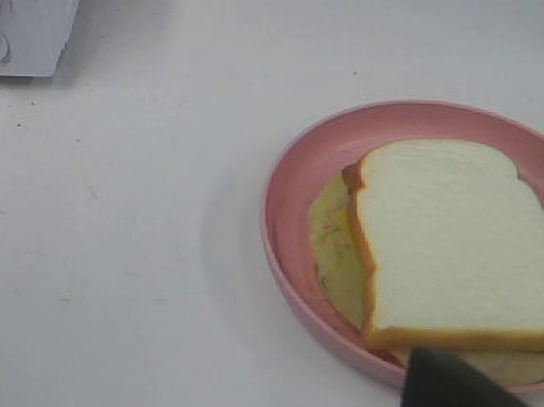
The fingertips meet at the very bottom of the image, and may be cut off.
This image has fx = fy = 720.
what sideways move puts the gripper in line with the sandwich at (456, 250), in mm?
143 mm right
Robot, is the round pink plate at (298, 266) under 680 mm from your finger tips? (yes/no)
yes
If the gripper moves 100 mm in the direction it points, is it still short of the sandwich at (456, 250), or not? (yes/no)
yes
